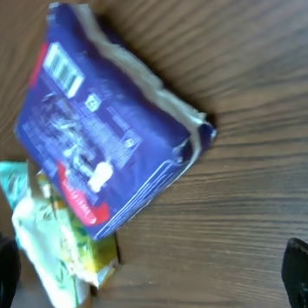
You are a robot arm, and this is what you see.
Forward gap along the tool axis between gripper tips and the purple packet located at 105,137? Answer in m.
That'd be 0.091 meters.

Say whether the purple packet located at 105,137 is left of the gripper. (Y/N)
Y

